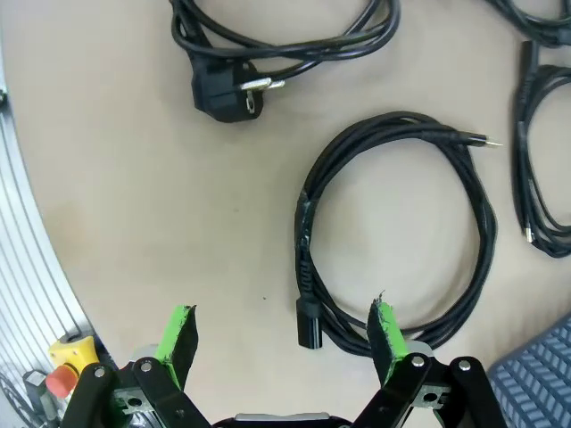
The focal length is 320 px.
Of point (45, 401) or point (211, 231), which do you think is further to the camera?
point (45, 401)

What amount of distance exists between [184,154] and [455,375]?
196 mm

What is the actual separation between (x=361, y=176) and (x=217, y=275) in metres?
0.120

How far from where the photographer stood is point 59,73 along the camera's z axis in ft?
0.633

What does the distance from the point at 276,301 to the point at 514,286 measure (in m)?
0.202

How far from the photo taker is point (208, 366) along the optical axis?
9.29 inches

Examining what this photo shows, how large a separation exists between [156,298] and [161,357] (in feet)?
0.420

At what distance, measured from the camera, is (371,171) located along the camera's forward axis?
208 mm

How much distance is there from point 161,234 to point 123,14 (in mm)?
171

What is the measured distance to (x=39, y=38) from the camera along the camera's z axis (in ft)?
0.610

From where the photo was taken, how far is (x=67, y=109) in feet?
0.653

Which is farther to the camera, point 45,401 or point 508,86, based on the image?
point 45,401

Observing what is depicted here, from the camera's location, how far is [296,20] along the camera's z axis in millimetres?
189

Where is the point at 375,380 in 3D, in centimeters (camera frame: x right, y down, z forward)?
(7.4, 13.2, 23.9)

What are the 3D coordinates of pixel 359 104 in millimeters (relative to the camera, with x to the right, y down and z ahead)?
(49, -77, 200)

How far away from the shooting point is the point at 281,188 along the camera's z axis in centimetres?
21.0

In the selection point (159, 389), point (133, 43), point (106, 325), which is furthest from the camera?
point (106, 325)

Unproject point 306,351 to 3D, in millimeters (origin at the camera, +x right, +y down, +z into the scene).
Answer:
(16, 100, 232)

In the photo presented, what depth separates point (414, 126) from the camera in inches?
7.37

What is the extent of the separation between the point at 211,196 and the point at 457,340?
227 mm

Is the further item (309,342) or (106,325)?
(106,325)

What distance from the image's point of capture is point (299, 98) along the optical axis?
0.200 meters

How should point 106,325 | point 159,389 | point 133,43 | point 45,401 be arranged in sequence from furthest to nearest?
1. point 45,401
2. point 106,325
3. point 133,43
4. point 159,389
